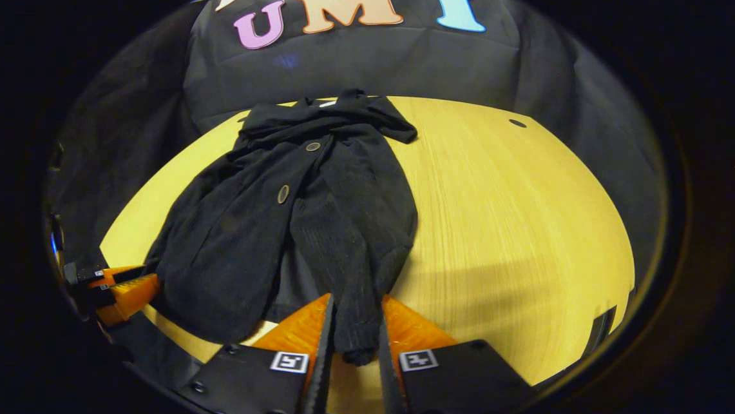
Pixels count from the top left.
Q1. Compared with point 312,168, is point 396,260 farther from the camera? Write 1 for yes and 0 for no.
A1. 0

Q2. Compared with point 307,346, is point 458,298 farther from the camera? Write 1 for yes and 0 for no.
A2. 1

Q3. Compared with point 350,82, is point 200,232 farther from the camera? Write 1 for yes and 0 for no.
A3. 0

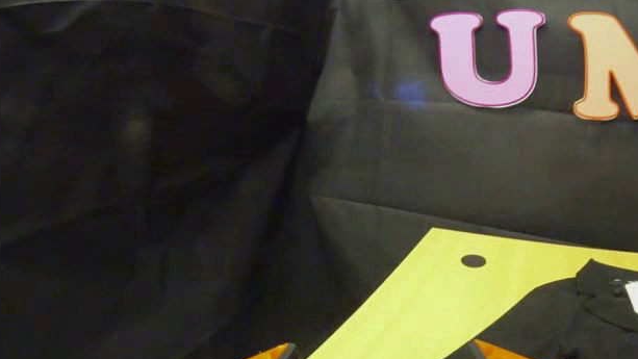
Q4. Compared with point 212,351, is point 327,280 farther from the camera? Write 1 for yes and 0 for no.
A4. 1

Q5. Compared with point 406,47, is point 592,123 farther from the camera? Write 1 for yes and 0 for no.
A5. 0

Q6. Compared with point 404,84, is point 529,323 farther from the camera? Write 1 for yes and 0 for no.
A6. 0

